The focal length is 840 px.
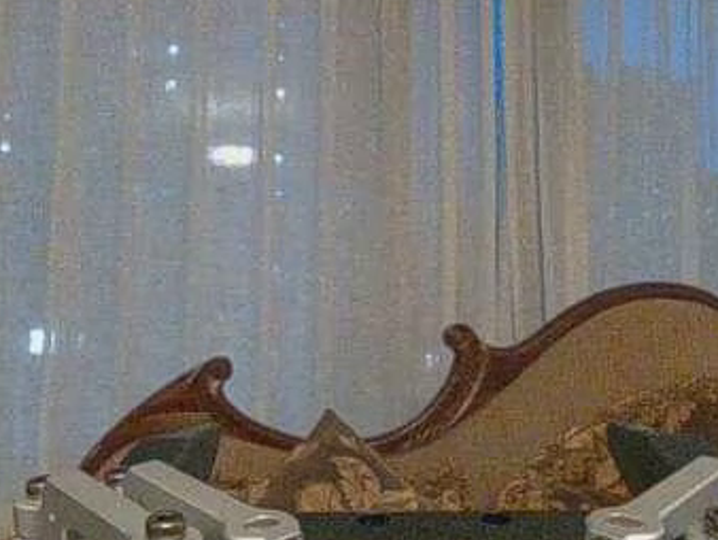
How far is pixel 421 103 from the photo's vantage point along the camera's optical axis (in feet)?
8.656

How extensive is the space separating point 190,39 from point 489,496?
63.12 inches

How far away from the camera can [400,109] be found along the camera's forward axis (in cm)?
262.4

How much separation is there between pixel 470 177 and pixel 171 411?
49.39 inches

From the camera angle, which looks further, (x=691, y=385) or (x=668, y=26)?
(x=668, y=26)

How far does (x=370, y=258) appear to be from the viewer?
2.611 meters

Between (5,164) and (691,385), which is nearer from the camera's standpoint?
(691,385)

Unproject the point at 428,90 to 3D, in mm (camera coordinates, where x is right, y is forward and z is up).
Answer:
(219, 2644, 572)

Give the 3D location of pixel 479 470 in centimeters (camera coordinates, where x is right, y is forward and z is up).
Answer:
(26.6, 186.3, -44.4)

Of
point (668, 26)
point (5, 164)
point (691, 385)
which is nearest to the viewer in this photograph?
point (691, 385)

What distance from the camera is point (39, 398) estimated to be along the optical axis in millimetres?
2425

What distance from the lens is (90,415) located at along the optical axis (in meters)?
2.453

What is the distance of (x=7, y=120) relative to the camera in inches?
95.78

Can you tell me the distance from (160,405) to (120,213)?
0.831 meters

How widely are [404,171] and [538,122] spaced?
0.492 metres

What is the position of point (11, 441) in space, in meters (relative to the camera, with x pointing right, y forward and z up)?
(-0.989, 2.405, -0.486)

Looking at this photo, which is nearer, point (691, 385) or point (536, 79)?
point (691, 385)

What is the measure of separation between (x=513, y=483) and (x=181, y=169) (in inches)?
54.07

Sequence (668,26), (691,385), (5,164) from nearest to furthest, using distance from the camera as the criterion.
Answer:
(691,385) → (5,164) → (668,26)

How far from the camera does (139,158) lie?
2.499 metres

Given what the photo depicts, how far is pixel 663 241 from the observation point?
278.0 centimetres

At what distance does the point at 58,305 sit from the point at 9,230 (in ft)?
0.839

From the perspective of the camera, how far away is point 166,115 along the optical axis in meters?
2.515
